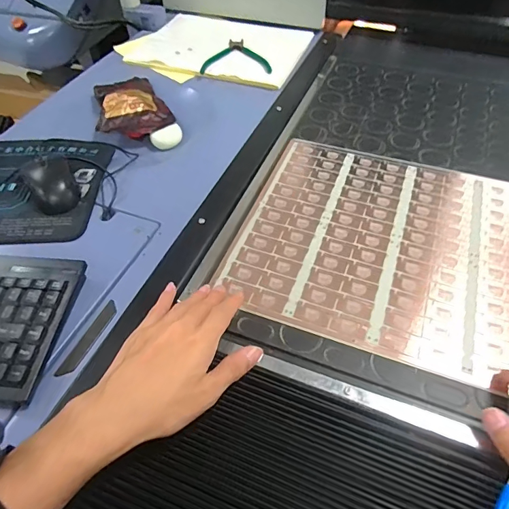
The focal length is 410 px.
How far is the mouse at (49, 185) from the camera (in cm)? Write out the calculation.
Edges: (36, 158), (66, 212)
True size parallel to the image plane ≈ 8.0 cm
Apparent size = √((66 − 36)² + (212 − 158)²) = 62 px
Depth = focal length × true size ÷ apparent size = 410 × 8.0 ÷ 62 = 52.9 cm
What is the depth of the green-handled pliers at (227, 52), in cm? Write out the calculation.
Edges: (199, 70), (272, 69)
True size parallel to the image plane ≈ 13.5 cm
Apparent size = √((272 − 199)² + (70 − 69)²) = 73 px
Depth = focal length × true size ÷ apparent size = 410 × 13.5 ÷ 73 = 75.8 cm
